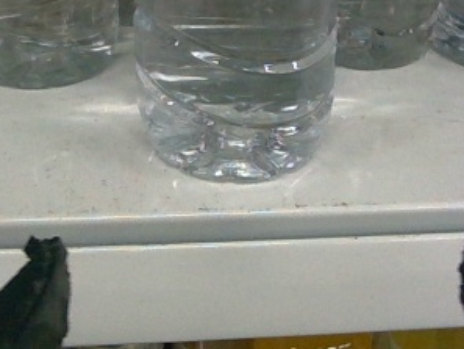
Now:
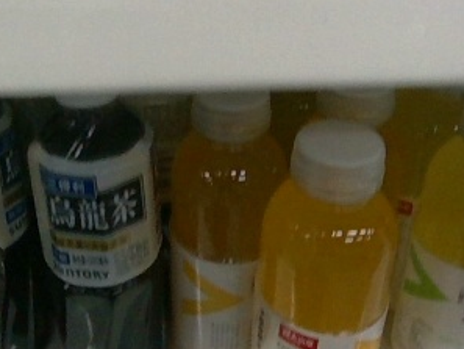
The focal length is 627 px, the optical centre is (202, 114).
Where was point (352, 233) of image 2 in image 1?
out of view
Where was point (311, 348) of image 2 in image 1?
out of view
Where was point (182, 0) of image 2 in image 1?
[185, 278]
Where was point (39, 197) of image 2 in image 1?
hidden
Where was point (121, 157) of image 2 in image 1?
hidden
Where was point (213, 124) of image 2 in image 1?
hidden
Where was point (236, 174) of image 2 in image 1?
hidden
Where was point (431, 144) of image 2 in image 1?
hidden
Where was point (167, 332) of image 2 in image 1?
out of view
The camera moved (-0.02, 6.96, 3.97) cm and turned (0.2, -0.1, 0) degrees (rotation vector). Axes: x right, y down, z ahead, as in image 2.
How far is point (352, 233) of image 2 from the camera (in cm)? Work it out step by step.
In image 1: out of view, so can't triangulate
Depth: about 27.9 cm
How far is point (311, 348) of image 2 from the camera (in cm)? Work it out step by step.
In image 1: out of view, so can't triangulate
Depth: about 29.4 cm
